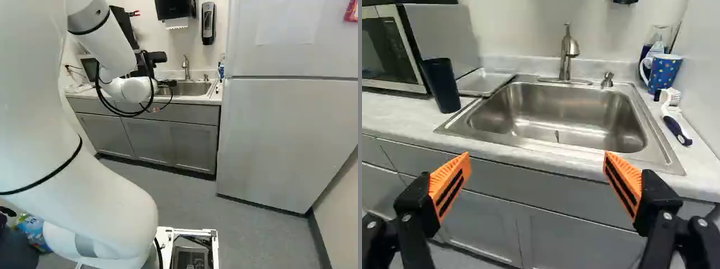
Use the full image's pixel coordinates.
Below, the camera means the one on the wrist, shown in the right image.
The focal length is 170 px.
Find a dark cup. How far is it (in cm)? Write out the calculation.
Position in the image: (442, 88)
Endpoints: (434, 58), (449, 113)
Span in pixels = √((449 − 434)² + (113 − 58)²) = 57 px
Actual span ≈ 18.3 cm
Distance = focal length × actual span ÷ span in pixels = 170 × 18.3 ÷ 57 = 54.6 cm
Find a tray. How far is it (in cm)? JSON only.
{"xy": [485, 81], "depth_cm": 80.2}
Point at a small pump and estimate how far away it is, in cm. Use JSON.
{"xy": [607, 80], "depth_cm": 75.8}
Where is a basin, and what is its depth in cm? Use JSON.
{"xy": [546, 108], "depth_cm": 84.3}
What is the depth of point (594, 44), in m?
0.81
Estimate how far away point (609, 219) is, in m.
0.44
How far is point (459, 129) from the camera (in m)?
0.49
